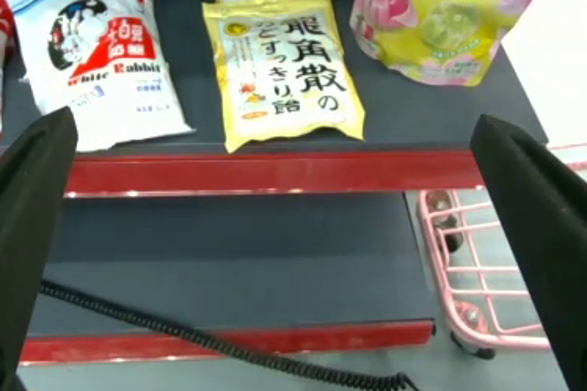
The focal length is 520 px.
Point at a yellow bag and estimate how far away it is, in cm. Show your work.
Position in the image: (288, 88)
Edge pixels: (219, 82), (343, 62)
Span in the image = sqrt((343 - 219)**2 + (82 - 62)**2) = 126 px
Physical span ~ 11.9 cm
Distance = focal length * physical span / span in the image = 520 * 11.9 / 126 = 49.1 cm
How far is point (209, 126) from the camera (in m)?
0.462
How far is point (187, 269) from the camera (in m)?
0.785
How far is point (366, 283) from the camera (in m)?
0.769
